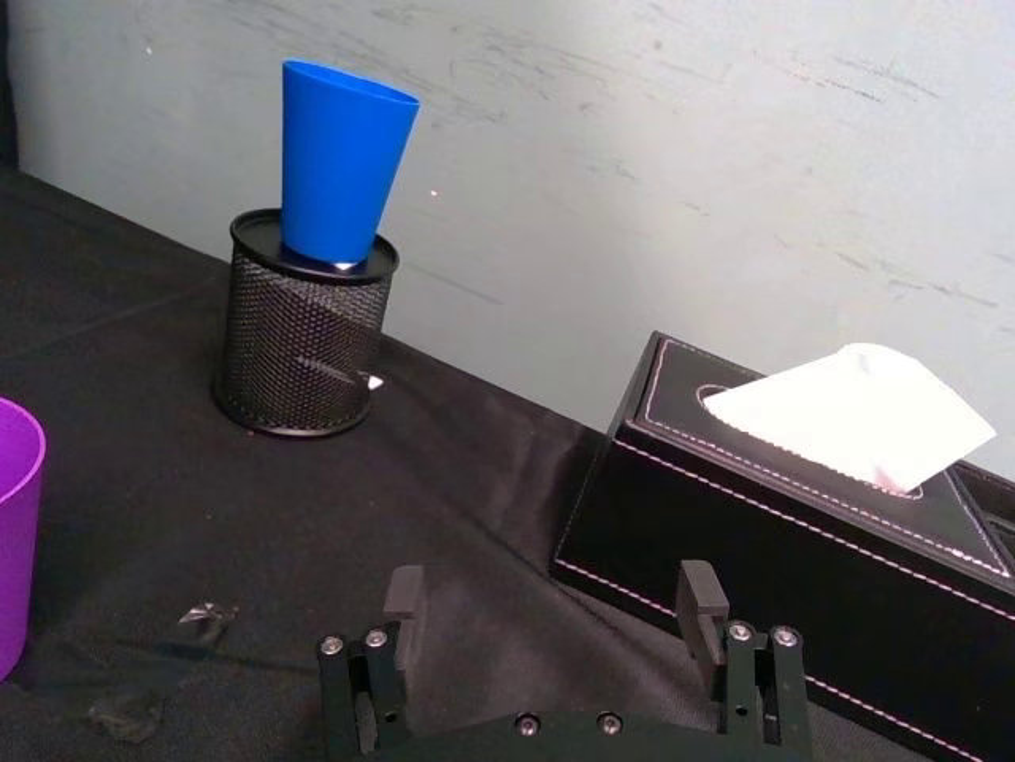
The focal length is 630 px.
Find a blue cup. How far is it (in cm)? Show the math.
Location: (346, 126)
Opposite edges: (283, 151), (390, 185)
Size in pixels = √((390 - 283)² + (185 - 151)²) = 112 px
Physical size ≈ 5.0 cm
Depth = focal length · physical size / size in pixels = 630 · 5.0 / 112 = 28.1 cm
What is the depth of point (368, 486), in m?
0.32
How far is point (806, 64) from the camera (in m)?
0.53
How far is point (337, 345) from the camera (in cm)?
31.1
